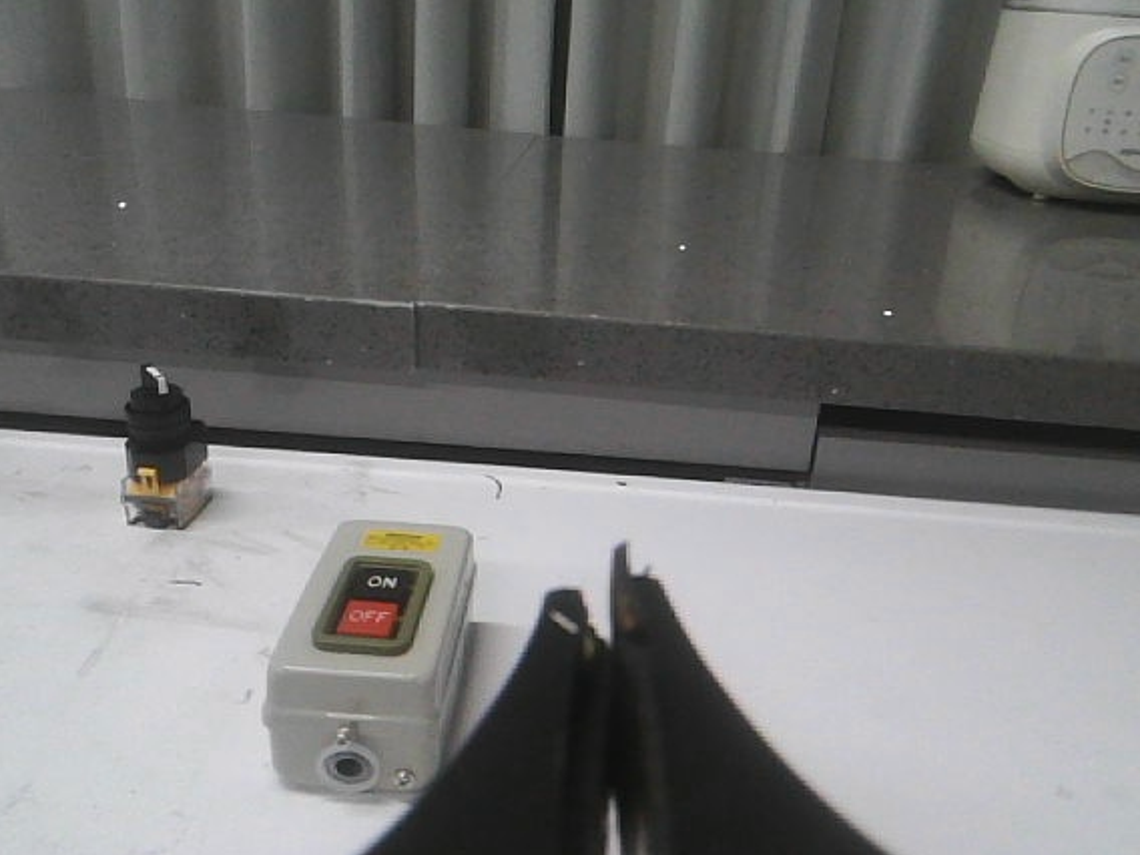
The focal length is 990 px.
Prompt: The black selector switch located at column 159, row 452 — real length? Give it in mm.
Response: about 73 mm

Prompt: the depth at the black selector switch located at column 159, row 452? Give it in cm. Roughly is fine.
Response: about 46 cm

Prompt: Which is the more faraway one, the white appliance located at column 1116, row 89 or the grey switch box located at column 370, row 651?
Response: the white appliance

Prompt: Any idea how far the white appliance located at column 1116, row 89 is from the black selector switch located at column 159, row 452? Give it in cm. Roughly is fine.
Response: about 79 cm

